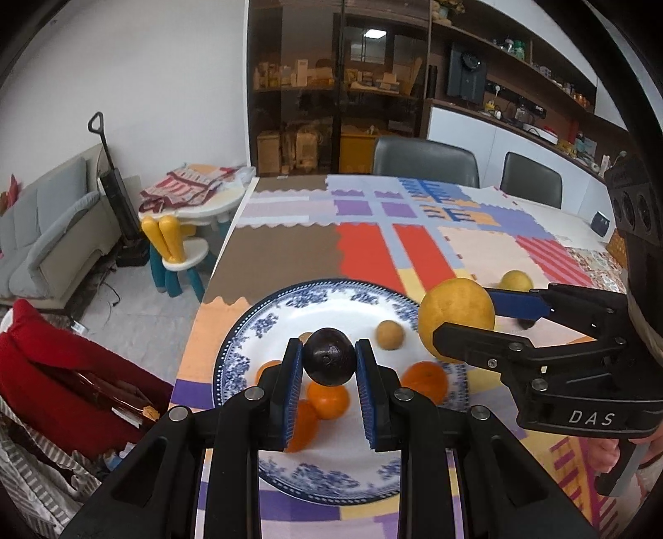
The estimated distance from the blue-and-white plate near [232, 344] to the patchwork tablecloth near [373, 249] is 22.6 cm.
In this image, the depth of the blue-and-white plate near [232, 344] is roughly 20.7 cm.
The distance between the camera and the patchwork tablecloth near [373, 249] comes out to 34.8 cm.
Between the small tan fruit near [390, 335] and the small dark purple fruit near [330, 363], the one that comes first in depth is the small dark purple fruit.
Between the spot at [531, 258] and the spot at [226, 388], the lens is nearest to the spot at [226, 388].
The camera is separated from the spot at [358, 449] by 15.4 cm.
Given the spot at [283, 431] and the spot at [248, 184], the farther one from the lens is the spot at [248, 184].
